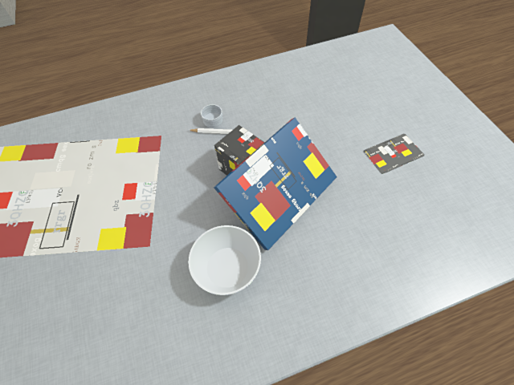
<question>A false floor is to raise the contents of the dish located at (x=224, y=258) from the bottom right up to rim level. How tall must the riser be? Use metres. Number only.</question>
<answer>0.03</answer>
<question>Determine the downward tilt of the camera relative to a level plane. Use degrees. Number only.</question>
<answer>58</answer>
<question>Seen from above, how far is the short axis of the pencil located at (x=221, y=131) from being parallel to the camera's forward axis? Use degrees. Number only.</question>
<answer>5</answer>
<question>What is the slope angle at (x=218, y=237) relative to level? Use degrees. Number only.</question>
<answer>64</answer>
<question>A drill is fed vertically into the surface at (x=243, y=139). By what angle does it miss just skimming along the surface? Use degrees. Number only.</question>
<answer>90</answer>
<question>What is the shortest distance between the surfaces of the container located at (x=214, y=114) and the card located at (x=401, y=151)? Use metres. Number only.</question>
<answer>0.25</answer>
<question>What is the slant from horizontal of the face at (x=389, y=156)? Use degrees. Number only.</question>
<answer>0</answer>
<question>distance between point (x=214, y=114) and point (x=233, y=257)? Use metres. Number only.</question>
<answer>0.28</answer>
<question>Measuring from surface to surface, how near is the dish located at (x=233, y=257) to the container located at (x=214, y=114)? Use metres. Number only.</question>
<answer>0.21</answer>
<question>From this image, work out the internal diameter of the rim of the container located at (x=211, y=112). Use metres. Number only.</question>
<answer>0.03</answer>
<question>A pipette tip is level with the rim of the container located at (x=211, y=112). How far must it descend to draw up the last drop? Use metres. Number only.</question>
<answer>0.02</answer>
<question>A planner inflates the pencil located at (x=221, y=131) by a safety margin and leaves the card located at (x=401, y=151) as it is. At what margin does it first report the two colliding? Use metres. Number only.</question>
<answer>0.21</answer>
